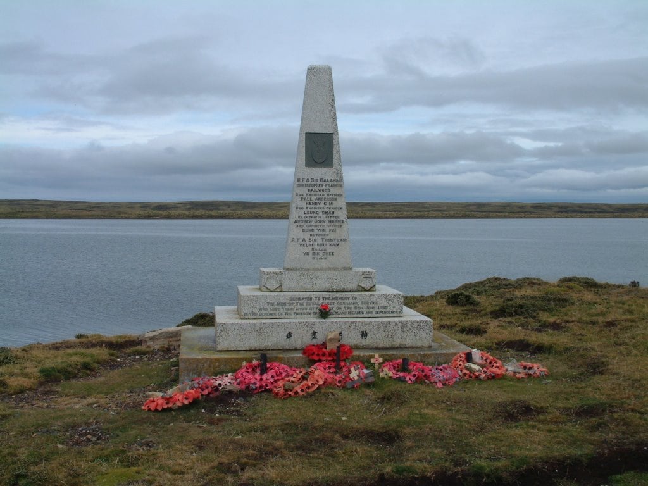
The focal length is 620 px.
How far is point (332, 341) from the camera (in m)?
9.05
